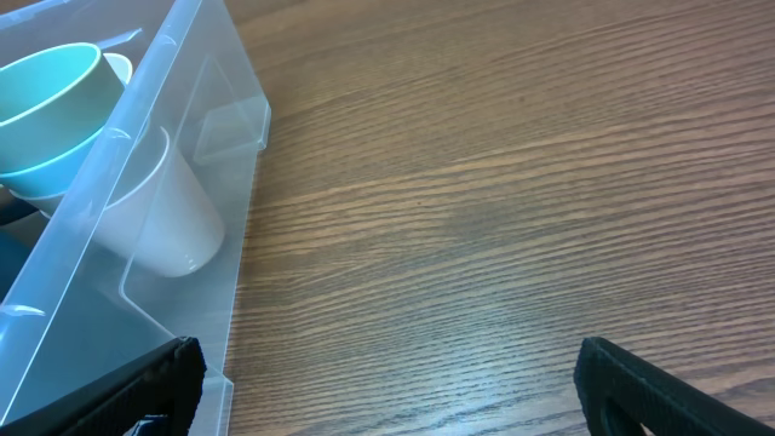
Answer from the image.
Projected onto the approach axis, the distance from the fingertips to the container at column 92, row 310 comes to 0.04 metres.
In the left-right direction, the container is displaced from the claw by 0.10 metres left.
